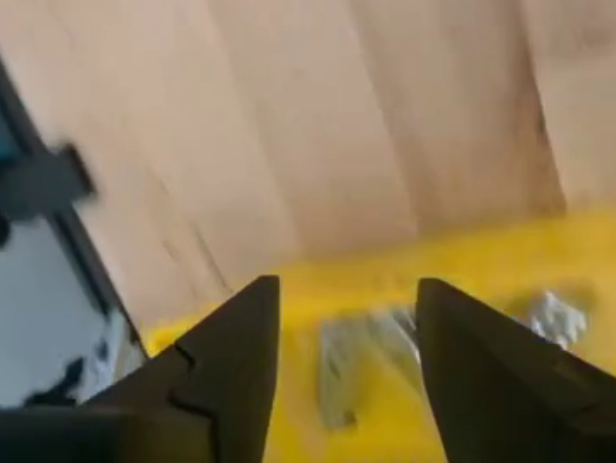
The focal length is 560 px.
Would a 2.4 in advance of the TCP along its approach vector fall short of the yellow basket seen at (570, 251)? (yes/no) No.
From the wrist camera, does the yellow basket show up left or right of the gripper? Right.
